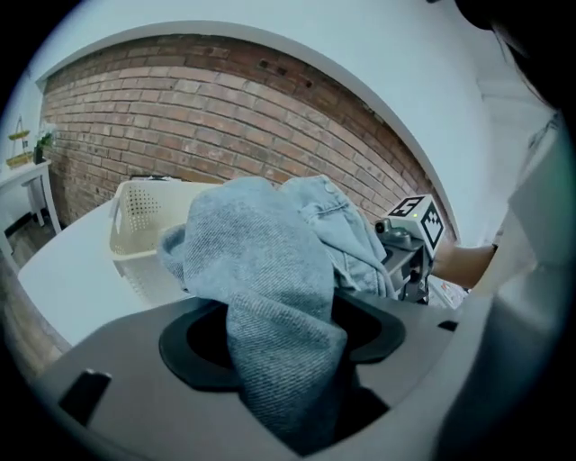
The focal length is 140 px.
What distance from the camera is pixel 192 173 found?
490 millimetres

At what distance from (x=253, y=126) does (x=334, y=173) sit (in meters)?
0.407

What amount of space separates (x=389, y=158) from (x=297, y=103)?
0.552m

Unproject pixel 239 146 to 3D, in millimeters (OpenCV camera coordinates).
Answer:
(-187, -326, 479)

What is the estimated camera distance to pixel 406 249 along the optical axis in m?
0.141

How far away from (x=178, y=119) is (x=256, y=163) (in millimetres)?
386

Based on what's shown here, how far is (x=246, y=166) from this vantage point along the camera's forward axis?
1.711ft

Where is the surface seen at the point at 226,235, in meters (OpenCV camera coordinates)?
(-0.031, 0.004, 0.066)

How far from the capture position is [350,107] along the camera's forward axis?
1.467 ft

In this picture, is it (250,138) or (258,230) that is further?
(250,138)

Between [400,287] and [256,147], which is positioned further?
[256,147]

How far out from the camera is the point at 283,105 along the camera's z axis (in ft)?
1.393

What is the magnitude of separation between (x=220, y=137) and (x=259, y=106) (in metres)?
0.193

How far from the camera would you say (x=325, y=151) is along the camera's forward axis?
539mm

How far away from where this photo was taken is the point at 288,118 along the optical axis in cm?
45.3

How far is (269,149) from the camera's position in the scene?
1.652ft

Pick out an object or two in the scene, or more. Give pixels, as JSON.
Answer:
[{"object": "basket", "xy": [136, 217]}, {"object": "denim", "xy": [271, 298]}]

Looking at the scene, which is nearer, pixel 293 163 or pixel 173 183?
pixel 173 183
